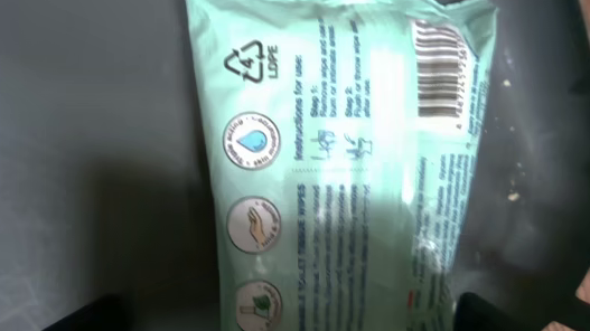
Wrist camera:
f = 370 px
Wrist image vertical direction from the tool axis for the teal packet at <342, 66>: up
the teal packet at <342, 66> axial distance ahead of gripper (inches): 0.3
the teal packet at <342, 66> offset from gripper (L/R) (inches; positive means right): 0.5
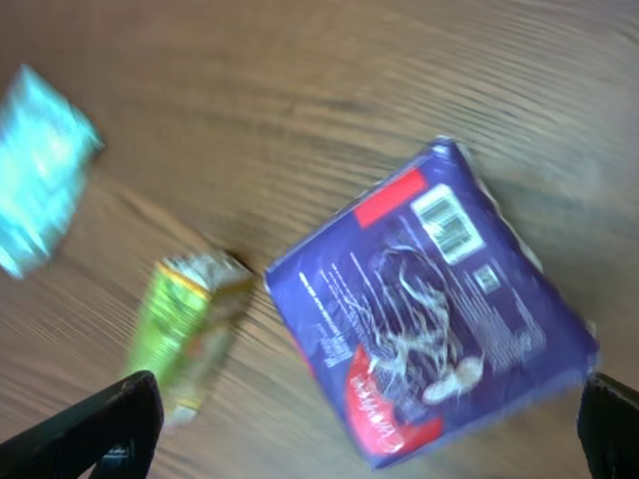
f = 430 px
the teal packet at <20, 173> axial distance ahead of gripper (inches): 9.3
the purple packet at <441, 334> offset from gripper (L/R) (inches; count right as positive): 1.3
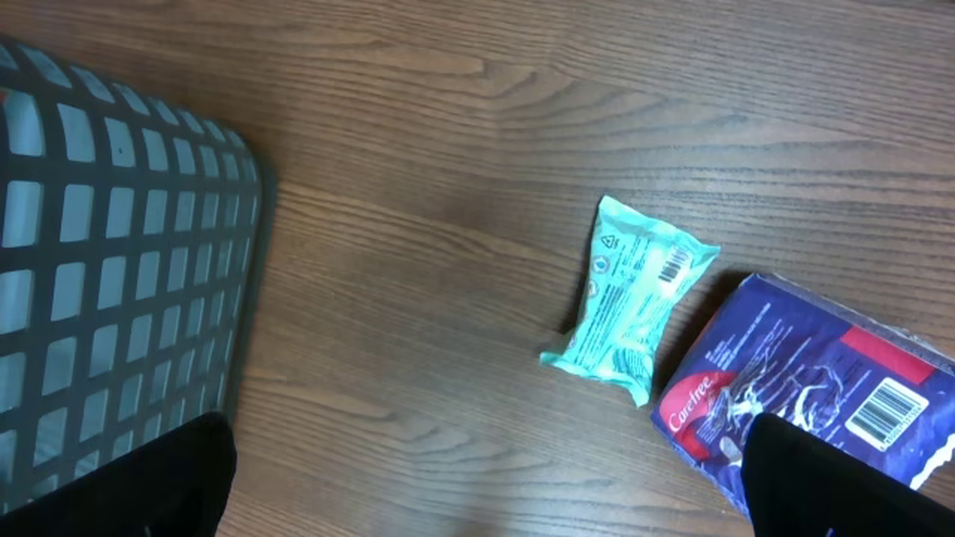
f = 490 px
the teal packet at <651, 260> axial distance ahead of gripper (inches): 8.9
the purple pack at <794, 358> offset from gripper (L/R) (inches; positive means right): 6.9
